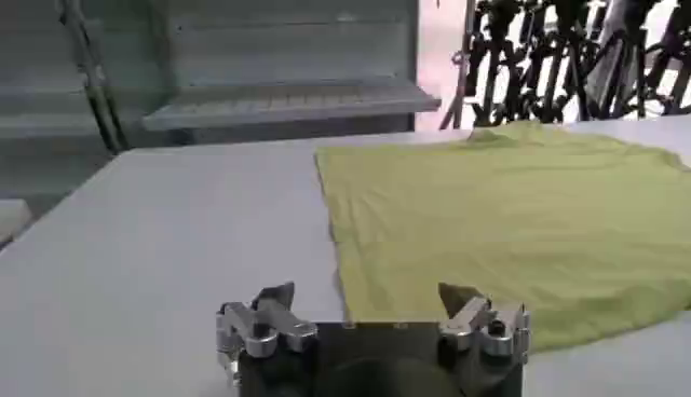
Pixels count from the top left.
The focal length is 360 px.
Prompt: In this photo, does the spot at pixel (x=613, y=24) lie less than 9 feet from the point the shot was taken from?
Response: Yes

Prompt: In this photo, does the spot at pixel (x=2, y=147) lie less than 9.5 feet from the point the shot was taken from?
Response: Yes

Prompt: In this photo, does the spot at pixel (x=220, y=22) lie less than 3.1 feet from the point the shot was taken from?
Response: No

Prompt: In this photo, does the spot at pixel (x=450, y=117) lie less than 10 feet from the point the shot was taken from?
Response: Yes

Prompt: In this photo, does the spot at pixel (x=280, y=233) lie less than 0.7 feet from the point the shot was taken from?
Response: No

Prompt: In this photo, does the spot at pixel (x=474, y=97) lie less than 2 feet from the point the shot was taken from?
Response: No

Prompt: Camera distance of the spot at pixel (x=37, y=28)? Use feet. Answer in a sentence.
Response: The depth is 3.9 feet.

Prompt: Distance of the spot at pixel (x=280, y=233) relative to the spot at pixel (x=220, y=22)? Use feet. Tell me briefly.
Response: Close to 3.8 feet.

